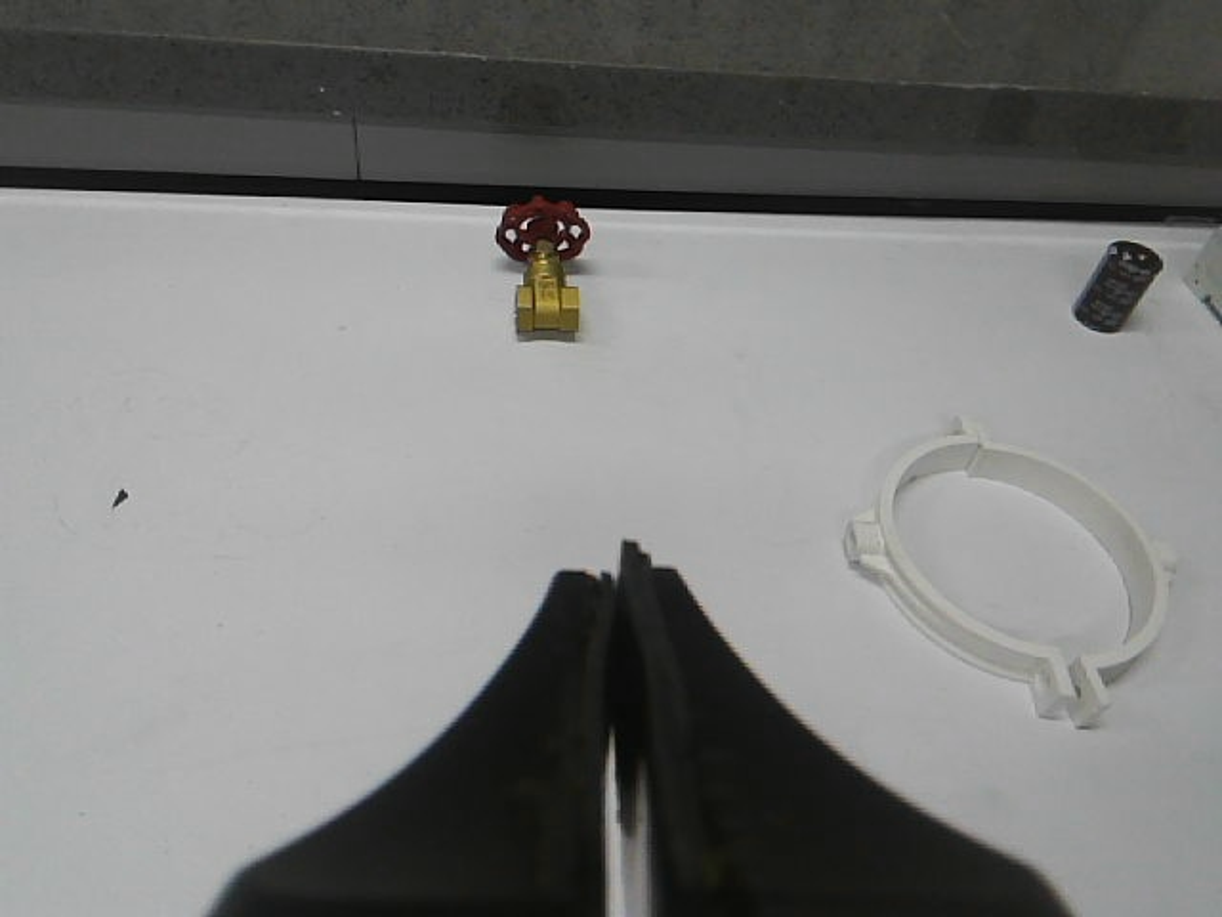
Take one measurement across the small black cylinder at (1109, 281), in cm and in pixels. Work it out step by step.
Physical span ≈ 2.9 cm
Opposite edges: (1094, 271), (1138, 301)
Span in pixels = √((1138 − 1094)² + (301 − 271)²) = 53 px
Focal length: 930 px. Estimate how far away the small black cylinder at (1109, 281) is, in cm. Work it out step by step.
Depth = focal length × physical span ÷ span in pixels = 930 × 2.9 ÷ 53 = 50.9 cm
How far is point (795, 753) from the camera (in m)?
0.08
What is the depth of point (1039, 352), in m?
0.53
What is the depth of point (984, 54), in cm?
56.1
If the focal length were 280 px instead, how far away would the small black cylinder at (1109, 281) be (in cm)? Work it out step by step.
Depth = focal length × physical span ÷ span in pixels = 280 × 2.9 ÷ 53 = 15.3 cm
